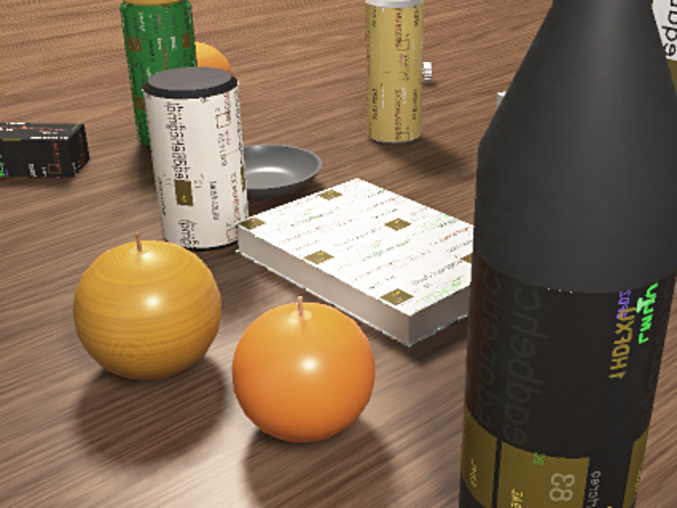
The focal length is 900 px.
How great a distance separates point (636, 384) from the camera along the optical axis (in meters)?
0.325

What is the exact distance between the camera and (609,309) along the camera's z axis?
304 millimetres

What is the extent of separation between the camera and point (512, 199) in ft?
0.985

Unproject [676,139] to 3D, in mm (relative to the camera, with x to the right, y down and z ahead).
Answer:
(111, -38, 292)

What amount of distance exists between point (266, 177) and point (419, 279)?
0.253m

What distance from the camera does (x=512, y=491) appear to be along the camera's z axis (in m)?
0.350

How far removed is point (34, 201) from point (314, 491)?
0.435 meters

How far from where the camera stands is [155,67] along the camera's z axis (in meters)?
0.814

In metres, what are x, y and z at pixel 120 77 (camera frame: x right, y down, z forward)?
(-0.259, -0.210, 1.084)

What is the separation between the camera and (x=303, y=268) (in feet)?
1.996

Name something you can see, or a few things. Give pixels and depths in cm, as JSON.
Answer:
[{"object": "can", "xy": [394, 67], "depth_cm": 82.2}, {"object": "bowl", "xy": [277, 169], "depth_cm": 79.7}]

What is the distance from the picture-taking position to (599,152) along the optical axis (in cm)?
28.3

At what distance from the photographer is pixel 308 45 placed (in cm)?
120.3

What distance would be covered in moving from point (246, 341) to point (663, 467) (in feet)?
0.719
